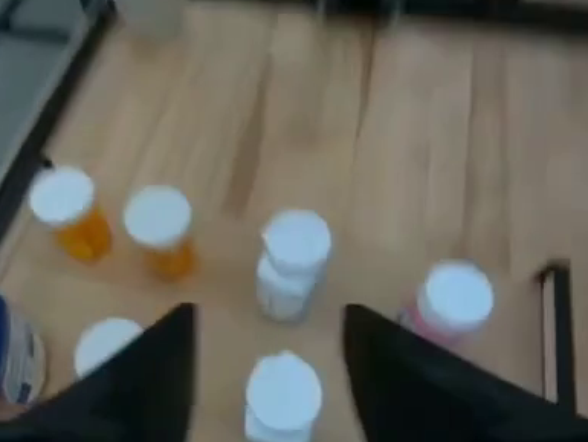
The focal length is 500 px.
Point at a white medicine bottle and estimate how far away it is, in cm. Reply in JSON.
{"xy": [295, 256], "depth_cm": 30.2}
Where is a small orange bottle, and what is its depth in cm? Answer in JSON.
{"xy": [64, 207], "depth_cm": 33.9}
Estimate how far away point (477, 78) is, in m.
0.668
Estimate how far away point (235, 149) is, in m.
0.626
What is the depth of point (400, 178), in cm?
59.7
